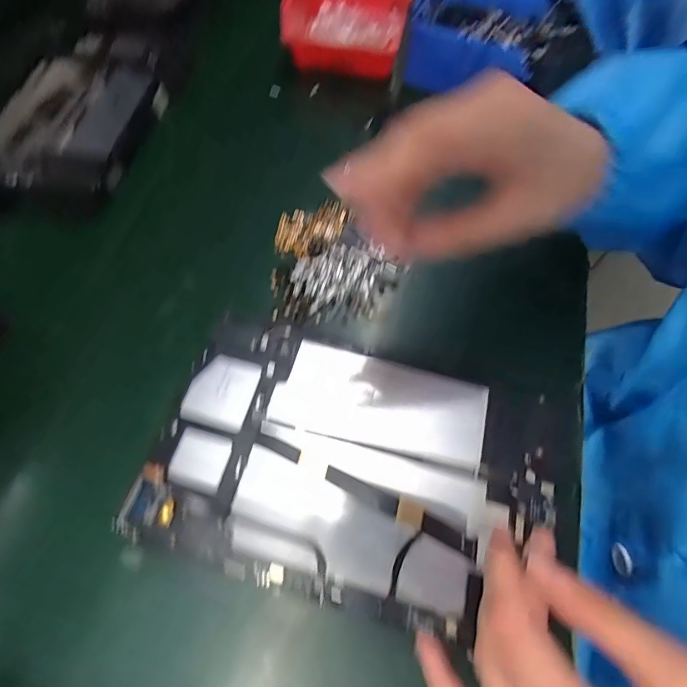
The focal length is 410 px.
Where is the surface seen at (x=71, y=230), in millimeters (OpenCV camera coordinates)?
(-233, -96, 349)

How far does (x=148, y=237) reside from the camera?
357mm

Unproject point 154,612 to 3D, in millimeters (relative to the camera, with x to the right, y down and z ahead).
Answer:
(-121, 172, 263)

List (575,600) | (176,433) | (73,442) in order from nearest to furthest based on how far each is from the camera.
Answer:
1. (575,600)
2. (176,433)
3. (73,442)

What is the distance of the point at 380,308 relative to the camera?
325mm

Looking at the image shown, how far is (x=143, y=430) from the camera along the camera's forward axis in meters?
0.316

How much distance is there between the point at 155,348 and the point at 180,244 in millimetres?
95

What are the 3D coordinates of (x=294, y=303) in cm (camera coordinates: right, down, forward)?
(-4.0, -3.2, 33.0)

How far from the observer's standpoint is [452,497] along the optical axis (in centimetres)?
25.0

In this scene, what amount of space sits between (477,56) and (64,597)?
56.6cm

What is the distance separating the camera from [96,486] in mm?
294

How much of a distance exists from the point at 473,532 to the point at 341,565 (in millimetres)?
78

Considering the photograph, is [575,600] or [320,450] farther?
[320,450]

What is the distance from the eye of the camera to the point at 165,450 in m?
0.251

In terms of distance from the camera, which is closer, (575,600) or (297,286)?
(575,600)

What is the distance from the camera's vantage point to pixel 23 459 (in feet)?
0.912

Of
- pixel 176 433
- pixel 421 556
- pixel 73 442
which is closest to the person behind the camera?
pixel 421 556

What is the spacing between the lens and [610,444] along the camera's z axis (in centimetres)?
32.6

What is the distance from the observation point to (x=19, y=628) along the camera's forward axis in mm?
241

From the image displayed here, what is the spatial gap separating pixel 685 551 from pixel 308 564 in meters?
0.200

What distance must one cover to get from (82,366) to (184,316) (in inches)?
3.27

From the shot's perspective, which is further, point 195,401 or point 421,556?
point 195,401

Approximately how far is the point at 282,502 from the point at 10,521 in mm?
181
